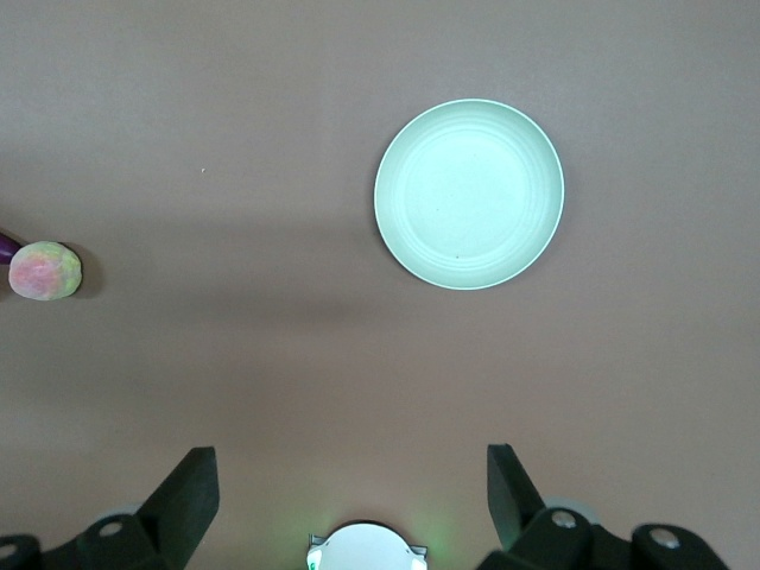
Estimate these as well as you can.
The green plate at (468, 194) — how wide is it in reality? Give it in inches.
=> roughly 9.0 inches
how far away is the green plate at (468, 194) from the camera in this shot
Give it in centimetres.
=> Roughly 56.8 centimetres from the viewpoint.
